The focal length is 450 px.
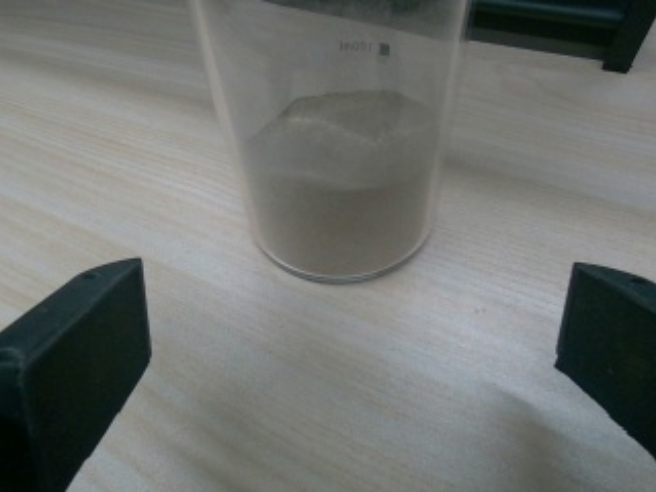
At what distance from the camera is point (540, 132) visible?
241mm

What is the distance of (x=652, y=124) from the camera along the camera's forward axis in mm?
240

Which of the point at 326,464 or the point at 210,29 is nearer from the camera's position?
the point at 210,29

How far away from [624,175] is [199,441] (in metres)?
0.221

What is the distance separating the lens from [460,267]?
0.187m

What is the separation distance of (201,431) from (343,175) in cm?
9.8

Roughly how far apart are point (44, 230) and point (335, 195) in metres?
0.156

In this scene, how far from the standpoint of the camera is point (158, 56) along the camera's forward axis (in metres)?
0.319

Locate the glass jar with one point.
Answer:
[337,154]

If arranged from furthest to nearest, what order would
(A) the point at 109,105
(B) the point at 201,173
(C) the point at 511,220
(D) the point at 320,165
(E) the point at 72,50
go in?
(E) the point at 72,50
(A) the point at 109,105
(B) the point at 201,173
(C) the point at 511,220
(D) the point at 320,165

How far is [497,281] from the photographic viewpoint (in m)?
0.182

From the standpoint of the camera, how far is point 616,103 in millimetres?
253

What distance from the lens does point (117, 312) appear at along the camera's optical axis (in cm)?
7.8

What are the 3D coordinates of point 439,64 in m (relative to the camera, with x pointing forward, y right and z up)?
(0.125, 0.031, 0.051)

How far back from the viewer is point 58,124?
0.271m

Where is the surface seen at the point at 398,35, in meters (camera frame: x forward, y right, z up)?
(0.111, 0.018, 0.052)

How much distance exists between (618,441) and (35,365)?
16.1 centimetres

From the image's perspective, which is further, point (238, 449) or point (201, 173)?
point (201, 173)
